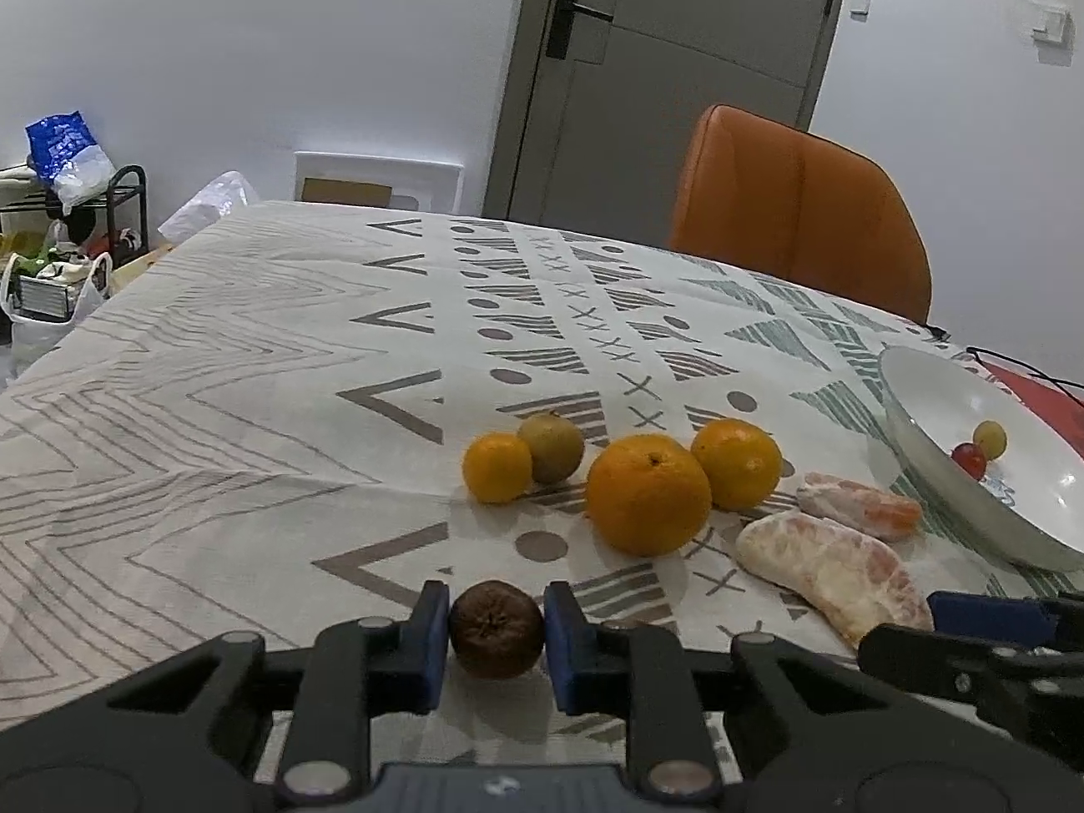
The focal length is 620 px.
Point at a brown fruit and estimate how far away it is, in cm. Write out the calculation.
Location: (496, 629)
Edges: (496, 581), (496, 679)
Size in pixels = 679 - 581 = 98 px
Real size ≈ 2.2 cm
Depth = focal length · real size / size in pixels = 620 · 2.2 / 98 = 13.9 cm
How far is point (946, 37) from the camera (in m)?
0.89
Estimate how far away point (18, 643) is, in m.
0.13
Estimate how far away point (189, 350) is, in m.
0.26
